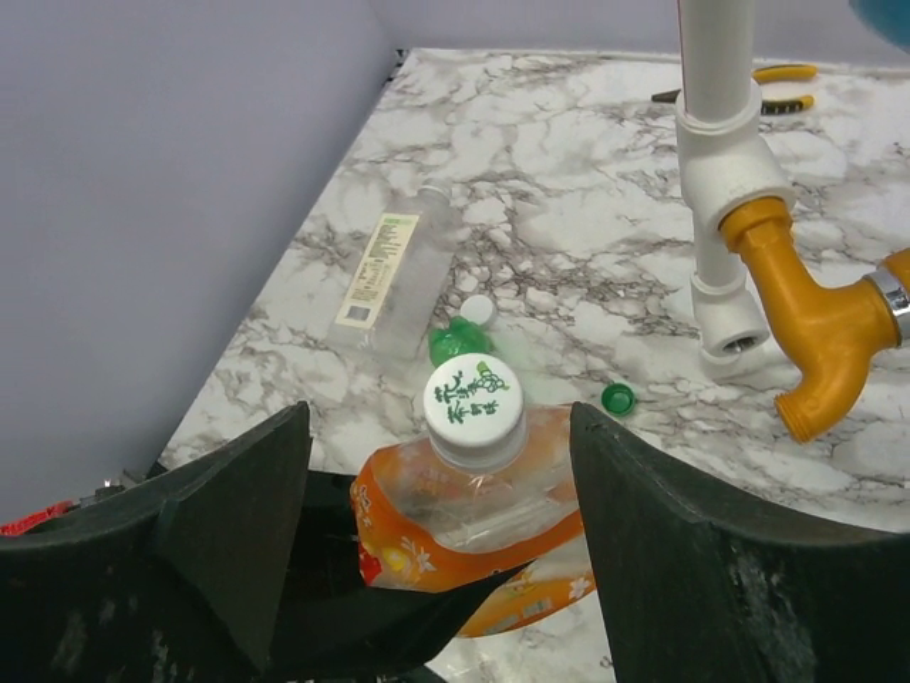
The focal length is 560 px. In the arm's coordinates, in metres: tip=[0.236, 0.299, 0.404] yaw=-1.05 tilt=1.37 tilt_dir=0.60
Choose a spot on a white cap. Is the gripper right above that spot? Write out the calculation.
White cap: pixel (472, 394)
Going straight down, the gripper lands at: (450, 428)
Offset right in the picture ≈ 0.007 m
Offset up in the picture ≈ 0.010 m
Picture right, in the arm's axes = (cos(yaw), sin(yaw)) = (cos(-1.05), sin(-1.05)) = (0.498, -0.867)
Picture up, in the arm's axes = (-sin(yaw), cos(yaw)) = (0.867, 0.498)
Move = offset right · picture right + offset up · picture up = 0.007 · (0.498, -0.867) + 0.010 · (0.867, 0.498) = (0.012, -0.001) m
Target = tip + move = (0.236, 0.299) + (0.012, -0.001) = (0.248, 0.298) m
Distance to move = √(0.012² + (-0.001)²) = 0.012 m
Lined up (within 0.02 m)? 0.012 < 0.02, so yes
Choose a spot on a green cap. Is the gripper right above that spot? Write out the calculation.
Green cap: pixel (617, 399)
Going straight down, the gripper lands at: (450, 428)
Offset right in the picture ≈ 0.017 m
Offset up in the picture ≈ 0.142 m
Picture right, in the arm's axes = (cos(yaw), sin(yaw)) = (cos(-1.05), sin(-1.05)) = (0.498, -0.867)
Picture up, in the arm's axes = (-sin(yaw), cos(yaw)) = (0.867, 0.498)
Move = offset right · picture right + offset up · picture up = 0.017 · (0.498, -0.867) + 0.142 · (0.867, 0.498) = (0.132, 0.056) m
Target = tip + move = (0.236, 0.299) + (0.132, 0.056) = (0.368, 0.355) m
Distance to move = √(0.132² + 0.056²) = 0.143 m
Lined up (within 0.02 m)? 0.143 ≥ 0.02, so no
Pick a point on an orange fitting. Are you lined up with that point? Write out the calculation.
Orange fitting: pixel (829, 330)
Going straight down, the gripper lands at: (450, 428)
Offset right in the picture ≈ 0.120 m
Offset up in the picture ≈ 0.046 m
Picture right, in the arm's axes = (cos(yaw), sin(yaw)) = (cos(-1.05), sin(-1.05)) = (0.498, -0.867)
Picture up, in the arm's axes = (-sin(yaw), cos(yaw)) = (0.867, 0.498)
Move = offset right · picture right + offset up · picture up = 0.120 · (0.498, -0.867) + 0.046 · (0.867, 0.498) = (0.100, -0.081) m
Target = tip + move = (0.236, 0.299) + (0.100, -0.081) = (0.336, 0.218) m
Distance to move = √(0.100² + (-0.081)²) = 0.129 m
Lined up (within 0.02 m)? 0.129 ≥ 0.02, so no
